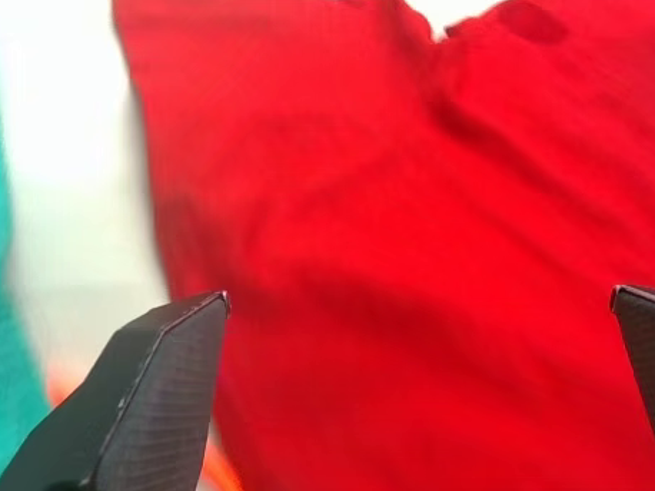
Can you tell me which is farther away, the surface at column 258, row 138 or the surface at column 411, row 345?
The surface at column 258, row 138.
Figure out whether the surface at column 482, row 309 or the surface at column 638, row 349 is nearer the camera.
The surface at column 638, row 349.
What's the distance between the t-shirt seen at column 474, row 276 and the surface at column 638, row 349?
10.0cm.
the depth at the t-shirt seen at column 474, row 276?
18.8cm.
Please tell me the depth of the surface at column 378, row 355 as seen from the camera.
16.6cm.
